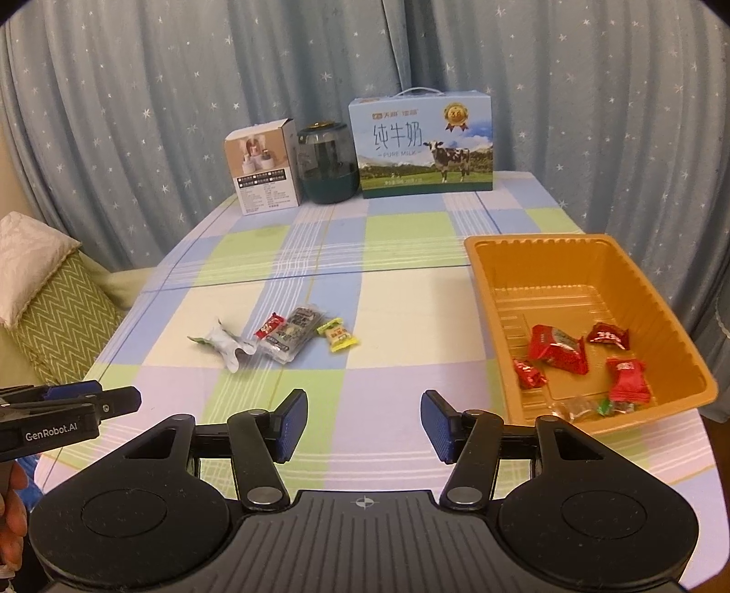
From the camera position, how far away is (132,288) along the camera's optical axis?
1.01 metres

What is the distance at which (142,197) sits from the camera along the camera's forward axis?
0.97m

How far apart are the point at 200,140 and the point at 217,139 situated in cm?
5.7

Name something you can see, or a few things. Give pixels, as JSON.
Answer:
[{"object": "orange tray", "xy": [492, 273]}]

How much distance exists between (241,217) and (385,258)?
1.303ft

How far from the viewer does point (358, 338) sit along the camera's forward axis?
1.269 ft

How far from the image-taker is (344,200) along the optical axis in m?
0.68

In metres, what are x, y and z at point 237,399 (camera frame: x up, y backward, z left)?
(-0.090, -0.342, 0.136)

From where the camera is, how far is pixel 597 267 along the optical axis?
373mm

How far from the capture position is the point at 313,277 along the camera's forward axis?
1.609 feet

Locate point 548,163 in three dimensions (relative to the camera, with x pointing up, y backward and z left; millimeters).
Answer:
(413, -759, -498)

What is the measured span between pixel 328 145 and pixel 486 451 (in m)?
0.66

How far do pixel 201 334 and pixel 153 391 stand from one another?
10.6 centimetres

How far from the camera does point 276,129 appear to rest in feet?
1.95

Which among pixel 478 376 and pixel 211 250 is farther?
pixel 211 250

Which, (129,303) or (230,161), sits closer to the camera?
(230,161)

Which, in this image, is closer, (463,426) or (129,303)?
(463,426)

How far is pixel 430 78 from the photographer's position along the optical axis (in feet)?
2.27
